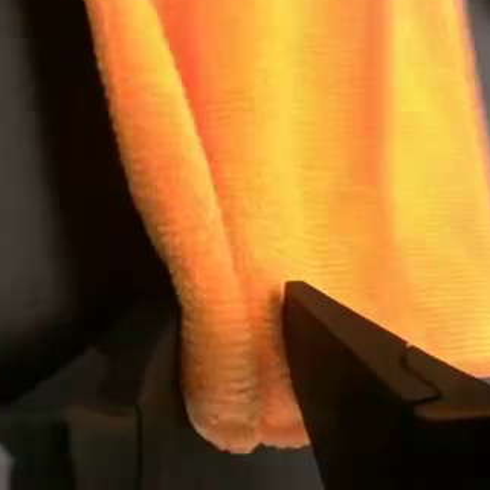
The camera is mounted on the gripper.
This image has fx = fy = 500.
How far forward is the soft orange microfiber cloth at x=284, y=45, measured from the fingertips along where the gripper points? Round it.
Approximately 4 cm.

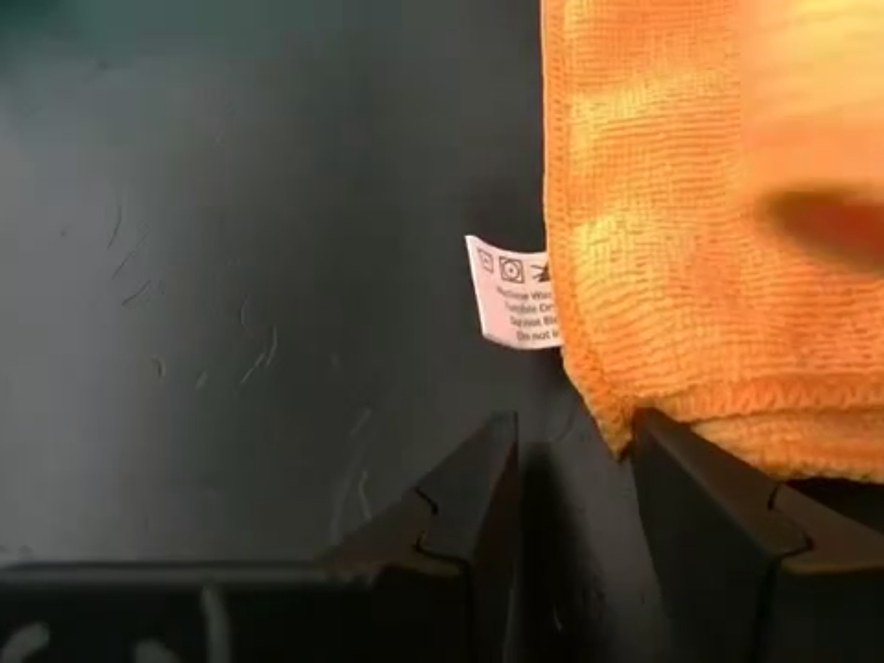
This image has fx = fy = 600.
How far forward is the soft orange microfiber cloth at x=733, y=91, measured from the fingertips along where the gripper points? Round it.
Approximately 5 cm.

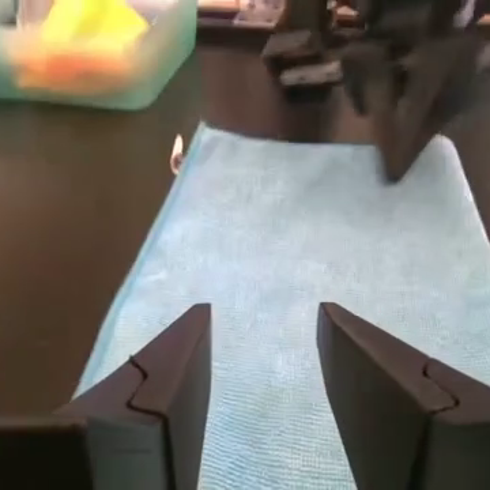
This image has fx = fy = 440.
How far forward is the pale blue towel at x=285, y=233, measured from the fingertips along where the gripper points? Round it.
Approximately 17 cm.

